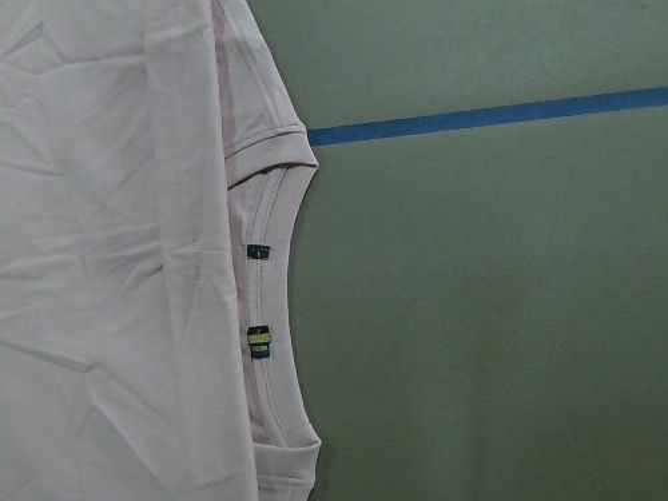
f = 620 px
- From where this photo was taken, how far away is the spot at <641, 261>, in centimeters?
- About 32.4 cm.
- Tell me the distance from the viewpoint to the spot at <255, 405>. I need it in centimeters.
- About 34.2 cm from the camera.
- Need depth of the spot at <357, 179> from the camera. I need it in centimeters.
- Roughly 35.2 cm.
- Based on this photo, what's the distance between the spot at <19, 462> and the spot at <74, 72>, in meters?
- Somewhere around 0.233 m.
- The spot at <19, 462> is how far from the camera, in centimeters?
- About 35.4 cm.
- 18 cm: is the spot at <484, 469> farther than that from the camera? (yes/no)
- yes
